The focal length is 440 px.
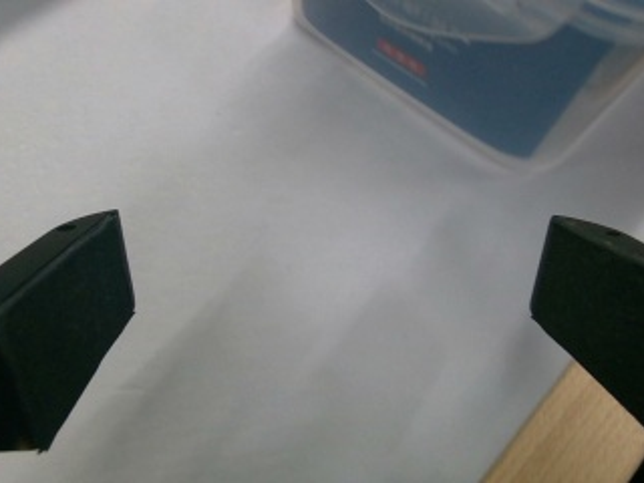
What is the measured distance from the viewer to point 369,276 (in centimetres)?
12.8

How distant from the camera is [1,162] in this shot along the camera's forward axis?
0.143 m

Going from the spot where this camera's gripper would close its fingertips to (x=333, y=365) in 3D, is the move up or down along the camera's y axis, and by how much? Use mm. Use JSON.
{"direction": "down", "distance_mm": 31}

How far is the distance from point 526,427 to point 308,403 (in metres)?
0.055

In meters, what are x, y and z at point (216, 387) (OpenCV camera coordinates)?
(-0.028, 0.039, 0.114)

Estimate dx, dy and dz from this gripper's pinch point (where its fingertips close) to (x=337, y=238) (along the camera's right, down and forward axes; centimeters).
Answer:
(0.0, -0.3, 2.1)

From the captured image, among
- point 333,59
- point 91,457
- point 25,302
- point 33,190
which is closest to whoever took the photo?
point 25,302

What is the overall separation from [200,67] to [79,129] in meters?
0.049

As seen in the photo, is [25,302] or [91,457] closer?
[25,302]

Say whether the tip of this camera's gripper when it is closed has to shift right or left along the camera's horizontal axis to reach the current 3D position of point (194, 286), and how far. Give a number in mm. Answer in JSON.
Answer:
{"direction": "left", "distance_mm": 42}

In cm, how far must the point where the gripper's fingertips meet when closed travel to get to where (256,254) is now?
3.0

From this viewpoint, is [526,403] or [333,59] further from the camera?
[333,59]

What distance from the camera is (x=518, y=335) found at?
12.1cm

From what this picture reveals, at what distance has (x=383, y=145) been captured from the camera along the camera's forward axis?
0.146 m

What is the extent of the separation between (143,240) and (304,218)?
0.050m

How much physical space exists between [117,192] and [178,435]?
0.077m

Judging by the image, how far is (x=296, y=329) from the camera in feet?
0.397

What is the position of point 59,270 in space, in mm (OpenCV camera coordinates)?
(-41, 5, 67)

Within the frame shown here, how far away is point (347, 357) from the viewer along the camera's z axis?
4.65 inches

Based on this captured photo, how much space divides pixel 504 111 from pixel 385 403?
0.092 metres

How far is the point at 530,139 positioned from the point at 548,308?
62 mm

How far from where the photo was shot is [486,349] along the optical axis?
12.0 centimetres

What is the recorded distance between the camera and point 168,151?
0.144 metres

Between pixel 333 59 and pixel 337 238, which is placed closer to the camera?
pixel 337 238

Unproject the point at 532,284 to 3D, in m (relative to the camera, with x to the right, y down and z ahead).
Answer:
(0.060, 0.012, 0.127)

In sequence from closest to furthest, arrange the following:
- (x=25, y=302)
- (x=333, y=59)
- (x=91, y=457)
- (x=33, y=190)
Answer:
1. (x=25, y=302)
2. (x=91, y=457)
3. (x=33, y=190)
4. (x=333, y=59)

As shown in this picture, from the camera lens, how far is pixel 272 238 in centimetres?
13.2
